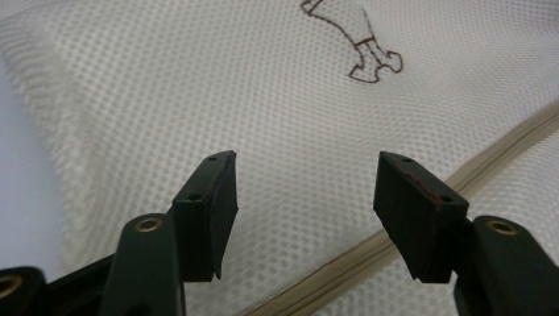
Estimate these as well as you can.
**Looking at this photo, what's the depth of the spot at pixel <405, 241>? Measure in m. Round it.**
0.08

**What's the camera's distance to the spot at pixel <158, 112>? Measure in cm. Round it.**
15

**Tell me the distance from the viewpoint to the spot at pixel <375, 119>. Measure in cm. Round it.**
17

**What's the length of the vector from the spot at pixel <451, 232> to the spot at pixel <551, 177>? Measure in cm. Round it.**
13

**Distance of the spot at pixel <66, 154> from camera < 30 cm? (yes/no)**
Yes.

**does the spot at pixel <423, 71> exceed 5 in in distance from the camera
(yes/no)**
Yes.

